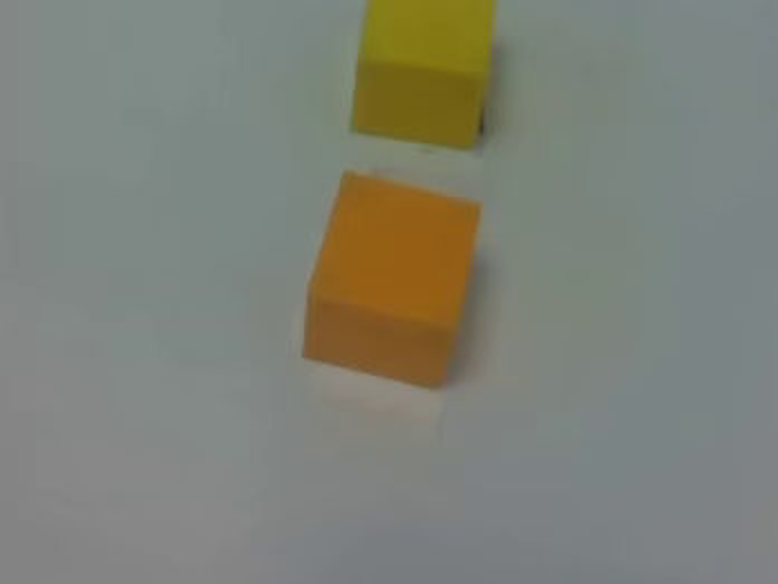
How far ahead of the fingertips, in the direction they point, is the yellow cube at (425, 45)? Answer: Approx. 286 mm
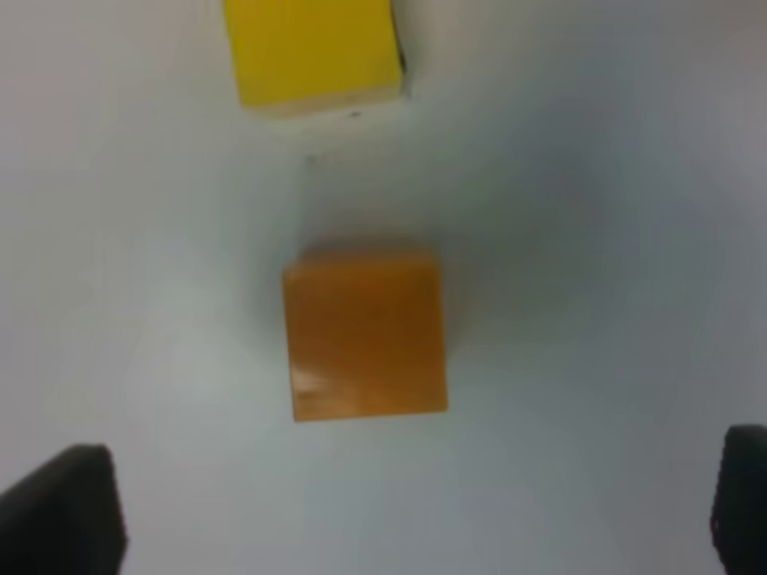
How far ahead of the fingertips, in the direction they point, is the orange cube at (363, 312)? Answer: Approx. 70 mm
